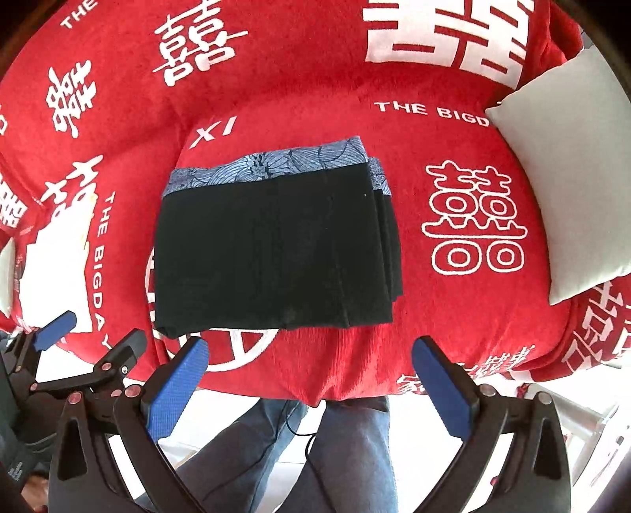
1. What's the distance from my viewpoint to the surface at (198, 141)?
about 0.382 metres
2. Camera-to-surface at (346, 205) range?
about 0.222 metres
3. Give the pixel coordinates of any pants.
(272, 249)
